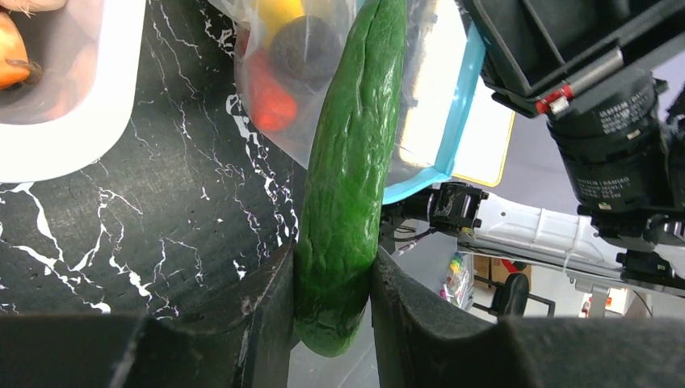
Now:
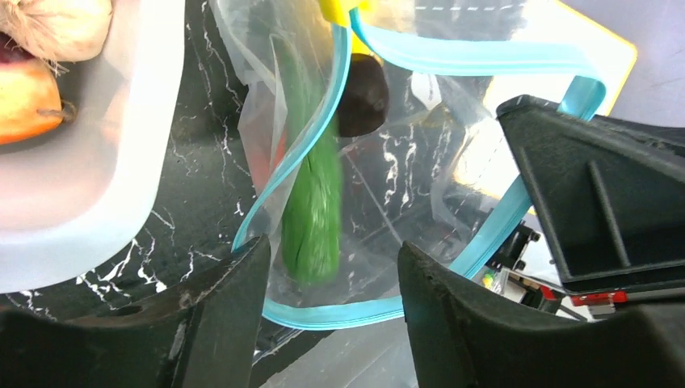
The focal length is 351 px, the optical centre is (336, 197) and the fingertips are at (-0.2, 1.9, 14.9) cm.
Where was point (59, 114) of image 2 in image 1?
[27, 65]
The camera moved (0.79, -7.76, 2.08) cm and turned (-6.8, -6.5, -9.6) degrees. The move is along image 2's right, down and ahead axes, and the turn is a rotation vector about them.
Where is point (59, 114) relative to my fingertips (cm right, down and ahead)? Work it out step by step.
Match in image 1: (27, 65)
Lens distortion: small
Corrected for the turn = (27, 65) rotated by (6.8, 6.5, 9.6) degrees = (104, -17)
Shift in y = -17 - 114 = -131 px
Pixels from centre = -17 - 197 = -214 px
Depth = (focal length · move down - pixels from centre · move ahead) / shift = (351 · (-7.76) - (-214) · 2.08) / (-131) = (-2723.76 - (-445.12)) / (-131) = -2278.64 / (-131) = 17.4 cm
Right of the camera ≈ -14.0 cm
Down from the camera ≈ -4.2 cm
From the fingertips = (right, down, depth) - fingertips = (-14.0, -4.2, 17.4) - (-0.2, 1.9, 14.9) = (-13.8, -6.1, 2.5) cm
Would the fingertips close on that exact spot? no
